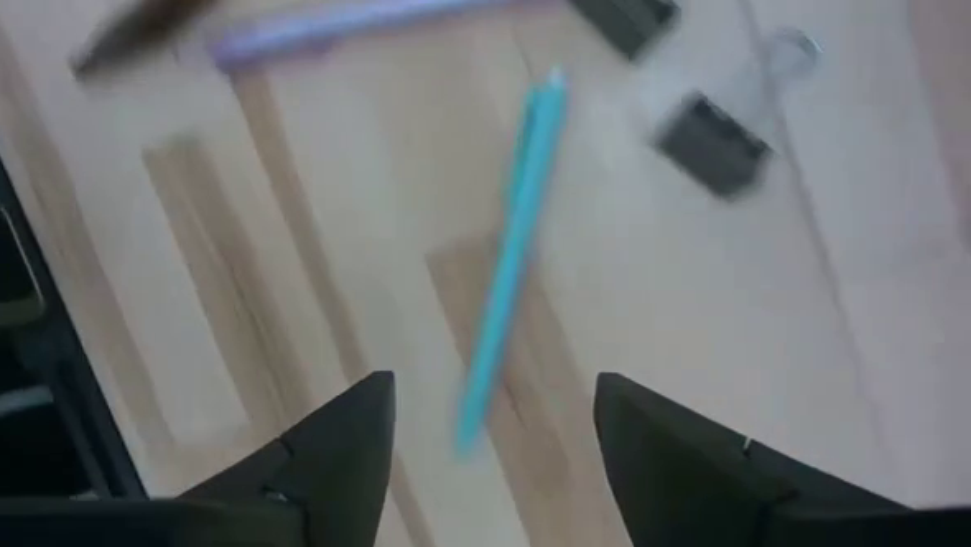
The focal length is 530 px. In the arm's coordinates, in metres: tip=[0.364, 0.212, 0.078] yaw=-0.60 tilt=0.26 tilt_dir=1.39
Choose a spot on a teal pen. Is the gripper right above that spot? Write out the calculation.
Teal pen: pixel (509, 247)
Going straight down, the gripper lands at: (501, 321)
Offset right in the picture ~ 0.002 m
Offset up in the picture ~ 0.027 m
Picture right, in the arm's axes = (cos(yaw), sin(yaw)) = (cos(-0.60), sin(-0.60)) = (0.825, -0.565)
Picture up, in the arm's axes = (-sin(yaw), cos(yaw)) = (0.565, 0.825)
Move = offset right * picture right + offset up * picture up = 0.002 * (0.825, -0.565) + 0.027 * (0.565, 0.825) = (0.017, 0.021) m
Goal = tip + move = (0.364, 0.212) + (0.017, 0.021) = (0.381, 0.233) m
Length of the move = sqrt(0.017**2 + 0.021**2) = 0.027 m
Lined up (within 0.02 m)? 0.027 >= 0.02, so no
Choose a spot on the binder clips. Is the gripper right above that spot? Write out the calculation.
Binder clips: pixel (711, 139)
Going straight down, the gripper lands at: (501, 321)
Offset right in the picture ~ 0.070 m
Offset up in the picture ~ 0.064 m
Picture right, in the arm's axes = (cos(yaw), sin(yaw)) = (cos(-0.60), sin(-0.60)) = (0.825, -0.565)
Picture up, in the arm's axes = (-sin(yaw), cos(yaw)) = (0.565, 0.825)
Move = offset right * picture right + offset up * picture up = 0.070 * (0.825, -0.565) + 0.064 * (0.565, 0.825) = (0.094, 0.013) m
Goal = tip + move = (0.364, 0.212) + (0.094, 0.013) = (0.458, 0.225) m
Length of the move = sqrt(0.094**2 + 0.013**2) = 0.095 m
Lined up (within 0.02 m)? 0.095 >= 0.02, so no
